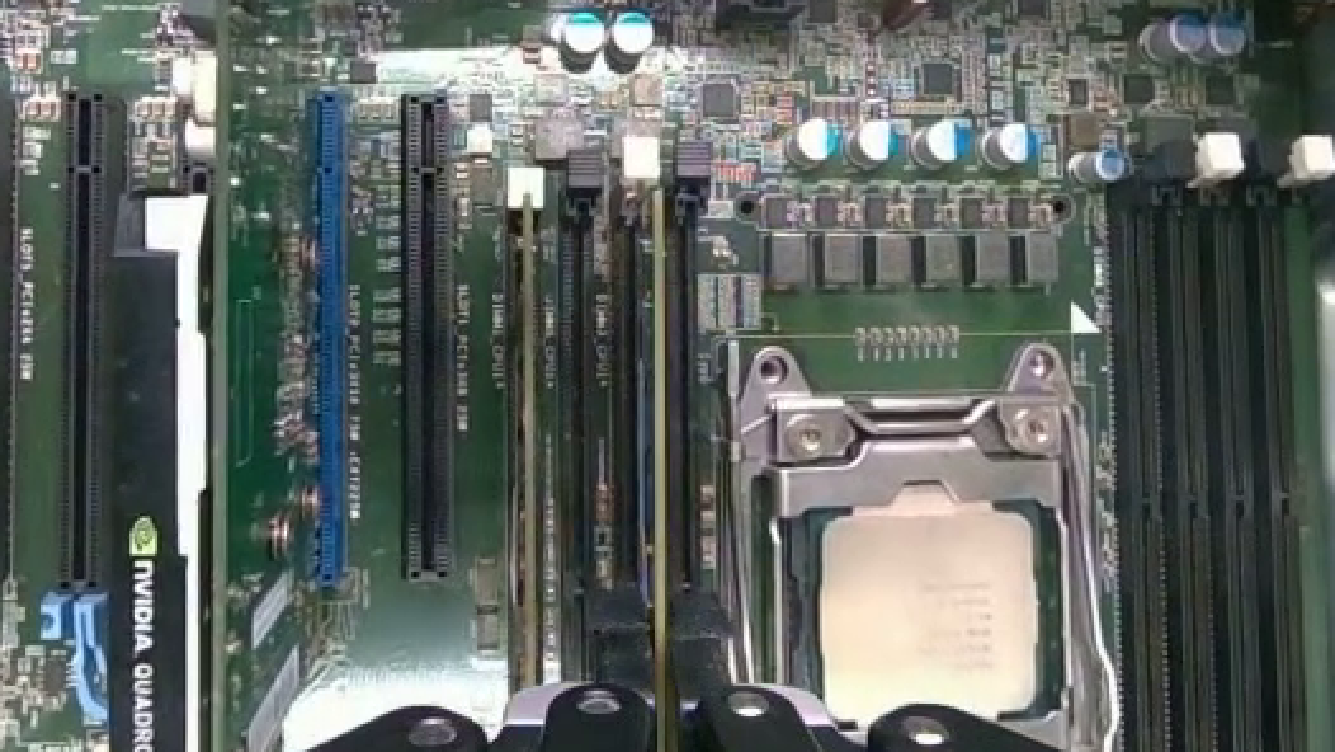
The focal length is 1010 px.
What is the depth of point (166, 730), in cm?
12.0
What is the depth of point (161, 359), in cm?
12.2
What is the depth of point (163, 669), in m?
0.12
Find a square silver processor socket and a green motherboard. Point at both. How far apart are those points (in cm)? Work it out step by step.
Square silver processor socket: at (925, 567), depth ≈ 19.4 cm
Green motherboard: at (848, 6), depth ≈ 20.6 cm
Offset in the image plane ≈ 11.2 cm
Depth offset = 20.6 − 19.4 = 1.2 cm
Straight-line distance = √(offset in the image plane² + depth offset²) = √(11.2² + 1.2²) = 11.3 cm
